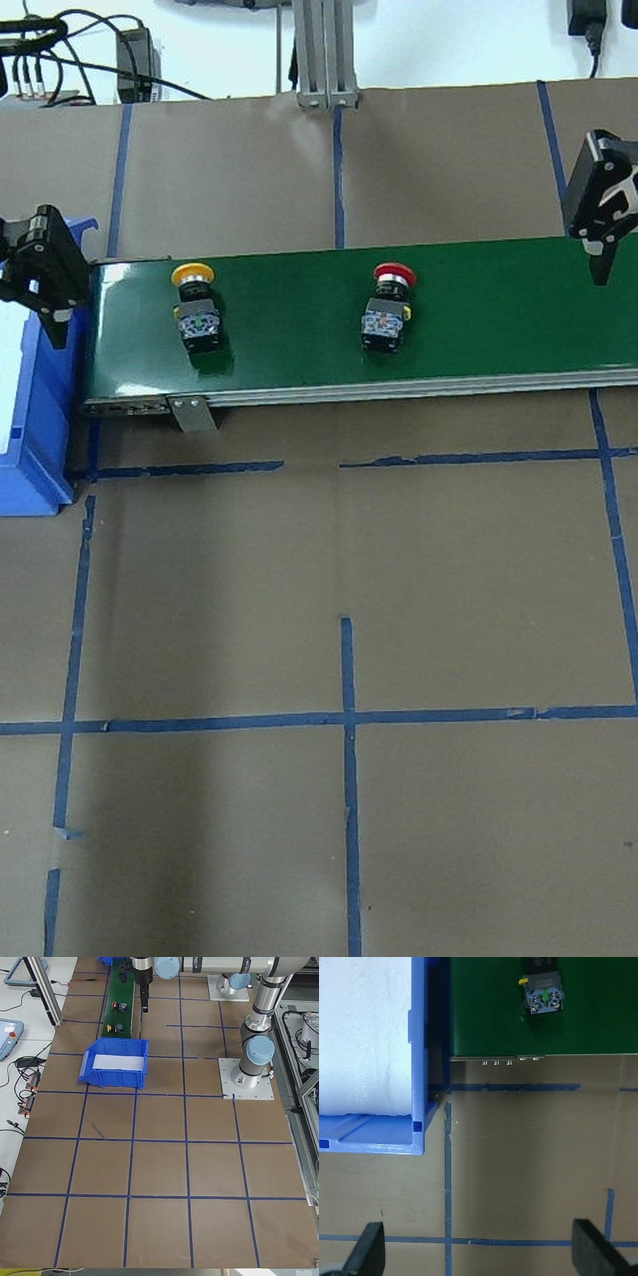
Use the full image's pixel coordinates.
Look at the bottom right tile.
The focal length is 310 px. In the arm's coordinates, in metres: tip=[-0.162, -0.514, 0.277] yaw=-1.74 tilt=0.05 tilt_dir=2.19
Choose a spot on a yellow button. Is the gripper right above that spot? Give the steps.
Yellow button: at (523, 981)
Going straight down, the gripper lands at: (468, 1127)
Offset right in the image ≈ 0.060 m
Offset up in the image ≈ 0.173 m
Image right, in the arm's axes = (cos(yaw), sin(yaw)) = (cos(-1.74), sin(-1.74)) = (-0.168, -0.986)
Image up, in the arm's axes = (-sin(yaw), cos(yaw)) = (0.986, -0.168)
Move = offset right × image right + offset up × image up = 0.060 × (-0.168, -0.986) + 0.173 × (0.986, -0.168) = (0.160, -0.088) m
Goal = tip + move = (-0.162, -0.514) + (0.160, -0.088) = (-0.002, -0.602) m
Length of the move = √(0.160² + (-0.088)²) = 0.183 m
Lined up (within 0.02 m)? 0.183 ≥ 0.02, so no
